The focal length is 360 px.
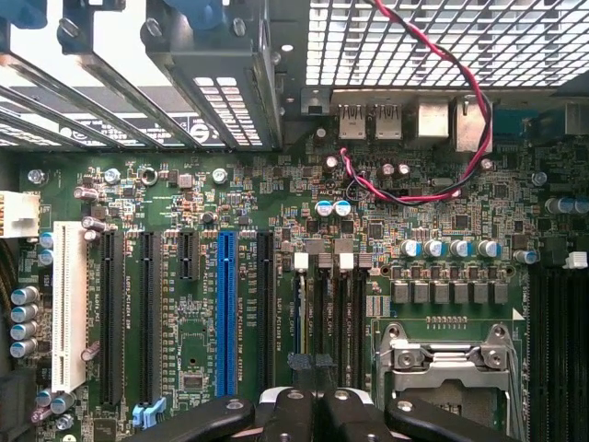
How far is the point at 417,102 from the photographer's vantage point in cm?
16.7

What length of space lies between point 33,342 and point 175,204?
4.15 inches

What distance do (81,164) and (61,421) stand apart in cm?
13.8

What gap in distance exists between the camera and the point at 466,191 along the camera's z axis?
0.193 metres

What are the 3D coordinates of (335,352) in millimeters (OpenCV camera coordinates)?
(22, 66, 189)

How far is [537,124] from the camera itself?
0.619 ft

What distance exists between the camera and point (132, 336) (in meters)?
0.192

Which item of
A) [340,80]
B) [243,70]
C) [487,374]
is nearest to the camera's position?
[243,70]

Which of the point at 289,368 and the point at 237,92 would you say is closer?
the point at 237,92

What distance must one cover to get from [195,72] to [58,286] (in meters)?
0.143

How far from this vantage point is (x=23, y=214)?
182mm

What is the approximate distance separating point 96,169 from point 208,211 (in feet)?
0.215

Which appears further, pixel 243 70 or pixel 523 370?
pixel 523 370

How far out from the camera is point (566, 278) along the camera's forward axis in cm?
18.7

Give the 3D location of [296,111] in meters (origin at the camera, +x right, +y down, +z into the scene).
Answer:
(0.001, -0.056, 0.178)

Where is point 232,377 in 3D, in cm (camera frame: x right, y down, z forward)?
(-3.1, 7.8, 18.5)

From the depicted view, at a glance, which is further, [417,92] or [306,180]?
[306,180]

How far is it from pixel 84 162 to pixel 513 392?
0.259 metres

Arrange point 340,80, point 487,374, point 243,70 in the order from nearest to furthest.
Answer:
point 243,70 → point 340,80 → point 487,374

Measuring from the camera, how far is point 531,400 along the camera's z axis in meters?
0.189

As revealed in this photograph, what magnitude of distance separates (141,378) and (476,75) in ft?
0.700

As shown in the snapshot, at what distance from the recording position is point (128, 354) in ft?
0.631

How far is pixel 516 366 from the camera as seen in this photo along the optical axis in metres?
0.189
